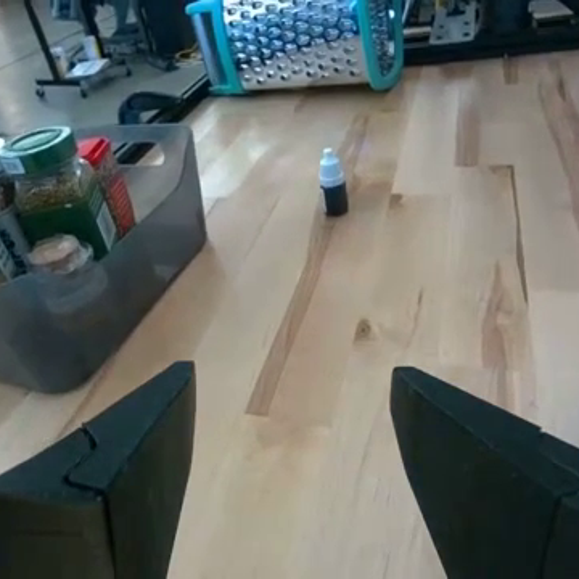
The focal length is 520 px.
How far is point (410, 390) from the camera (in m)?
0.10
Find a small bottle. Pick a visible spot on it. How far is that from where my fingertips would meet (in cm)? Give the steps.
Where the fingertips would meet: at (295, 386), depth ≈ 11.0 cm
Small bottle: at (330, 171), depth ≈ 37.3 cm
Ahead = object depth − fingertip depth = 37.3 − 11.0 = 26.3 cm
Right of the fingertips ≈ 4.9 cm
Down from the fingertips ≈ -10.8 cm
Distance = √(ahead² + right² + down²) = √(26.3² + 4.9² + (-10.8)²) = 28.9 cm
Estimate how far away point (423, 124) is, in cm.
49.2
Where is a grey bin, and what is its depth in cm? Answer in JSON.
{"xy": [41, 328], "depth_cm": 26.3}
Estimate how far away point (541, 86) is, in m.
0.51
